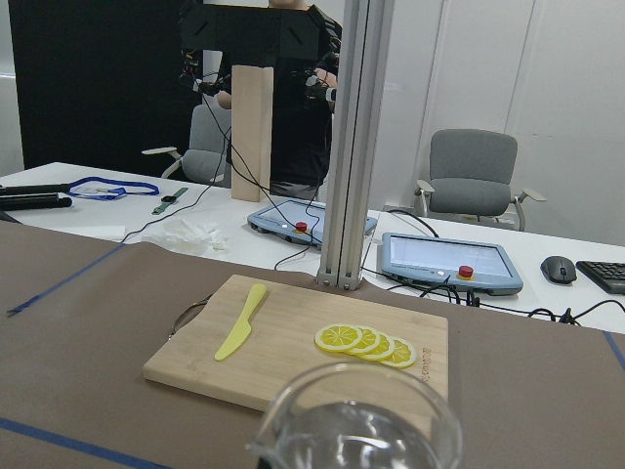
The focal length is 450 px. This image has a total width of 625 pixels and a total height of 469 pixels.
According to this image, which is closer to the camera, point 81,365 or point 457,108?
point 81,365

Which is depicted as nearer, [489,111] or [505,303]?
[505,303]

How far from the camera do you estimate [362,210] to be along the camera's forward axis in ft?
2.167

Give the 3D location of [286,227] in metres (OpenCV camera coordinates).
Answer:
(-0.069, -0.015, 1.143)

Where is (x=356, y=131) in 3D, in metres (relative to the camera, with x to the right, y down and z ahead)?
(0.060, -0.140, 0.622)

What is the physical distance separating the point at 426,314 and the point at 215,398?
31.4 centimetres

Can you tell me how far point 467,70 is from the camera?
2.296m

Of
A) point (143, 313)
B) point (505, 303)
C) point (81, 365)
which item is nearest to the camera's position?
point (81, 365)

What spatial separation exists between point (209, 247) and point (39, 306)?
0.413 metres

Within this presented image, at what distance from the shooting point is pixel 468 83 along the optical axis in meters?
2.316

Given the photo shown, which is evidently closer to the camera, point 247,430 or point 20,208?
point 247,430

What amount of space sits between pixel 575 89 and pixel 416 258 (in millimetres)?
1763

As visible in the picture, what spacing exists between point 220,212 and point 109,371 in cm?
80.4

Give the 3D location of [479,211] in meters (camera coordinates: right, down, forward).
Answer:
(0.837, -0.108, 2.275)

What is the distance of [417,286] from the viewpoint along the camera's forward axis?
0.948 meters

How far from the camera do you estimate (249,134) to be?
132.7 centimetres

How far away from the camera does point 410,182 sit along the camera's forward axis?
8.384 feet

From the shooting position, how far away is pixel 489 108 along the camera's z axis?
2.337 metres

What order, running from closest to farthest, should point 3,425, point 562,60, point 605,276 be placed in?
point 3,425, point 605,276, point 562,60

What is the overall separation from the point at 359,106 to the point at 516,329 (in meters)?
0.390

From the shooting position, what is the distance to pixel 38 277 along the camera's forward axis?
2.258 ft

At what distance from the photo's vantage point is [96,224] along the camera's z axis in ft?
3.752

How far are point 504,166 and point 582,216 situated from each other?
558 millimetres
